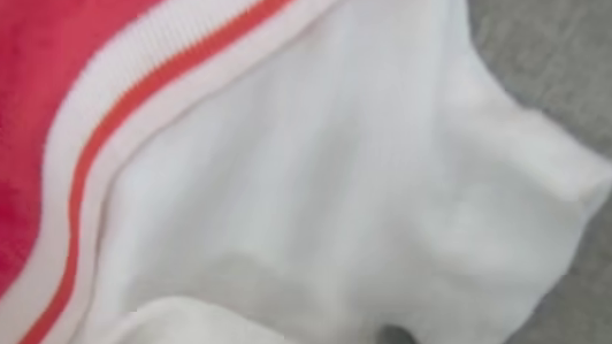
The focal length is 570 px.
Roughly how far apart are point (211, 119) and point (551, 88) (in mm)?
57

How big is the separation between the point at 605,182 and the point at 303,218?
0.049m

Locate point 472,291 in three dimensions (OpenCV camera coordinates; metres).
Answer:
(0.029, 0.021, 0.098)

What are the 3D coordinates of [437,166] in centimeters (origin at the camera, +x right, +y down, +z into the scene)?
(2.1, -0.1, 9.5)

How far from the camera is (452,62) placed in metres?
0.094

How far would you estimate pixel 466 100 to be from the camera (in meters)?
0.094

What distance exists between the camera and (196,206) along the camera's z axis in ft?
0.332

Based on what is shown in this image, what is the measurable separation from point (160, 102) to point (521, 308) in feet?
0.234

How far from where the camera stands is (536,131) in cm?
9.2

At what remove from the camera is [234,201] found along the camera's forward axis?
0.335ft

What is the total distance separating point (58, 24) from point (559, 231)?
90mm

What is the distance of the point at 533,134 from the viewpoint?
0.092m

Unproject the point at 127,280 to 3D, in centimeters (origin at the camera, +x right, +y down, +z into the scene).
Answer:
(-3.2, 2.0, 9.9)

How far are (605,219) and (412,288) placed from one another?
0.111 feet

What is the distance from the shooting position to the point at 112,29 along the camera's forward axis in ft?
0.322

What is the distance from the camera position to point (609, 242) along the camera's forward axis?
9.6 cm

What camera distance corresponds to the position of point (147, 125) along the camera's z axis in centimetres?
9.8
